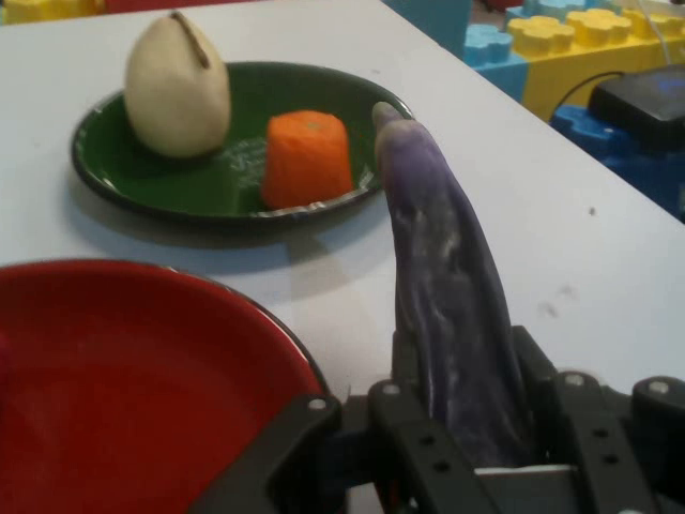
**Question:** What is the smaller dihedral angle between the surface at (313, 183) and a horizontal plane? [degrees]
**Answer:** Approximately 73 degrees.

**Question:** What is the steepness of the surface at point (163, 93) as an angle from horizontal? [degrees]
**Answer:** Approximately 77 degrees.

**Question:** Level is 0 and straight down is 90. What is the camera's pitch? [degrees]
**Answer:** Approximately 37 degrees.

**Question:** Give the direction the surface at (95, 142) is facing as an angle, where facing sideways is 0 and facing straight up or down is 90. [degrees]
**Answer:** Approximately 39 degrees.

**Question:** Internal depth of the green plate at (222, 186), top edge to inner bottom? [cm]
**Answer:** Approximately 3.0 centimeters.

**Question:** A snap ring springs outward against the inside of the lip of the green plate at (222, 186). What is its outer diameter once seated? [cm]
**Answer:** Approximately 21.1 centimeters.

